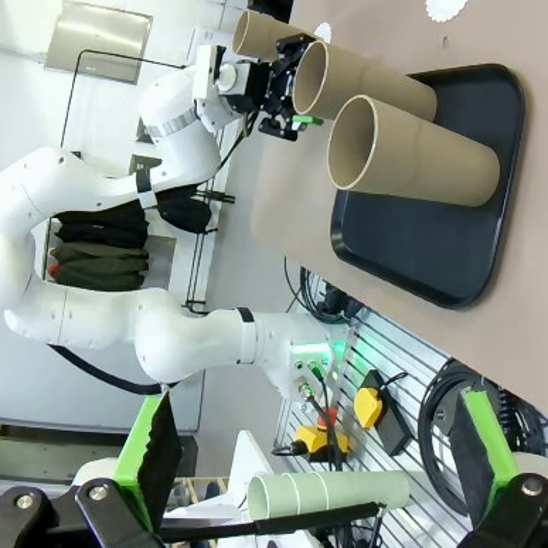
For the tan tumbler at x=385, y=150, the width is 7 cm.
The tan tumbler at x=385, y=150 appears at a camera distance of 41 cm.
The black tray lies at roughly 57 cm from the camera.
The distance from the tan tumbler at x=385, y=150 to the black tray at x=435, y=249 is 19 cm.
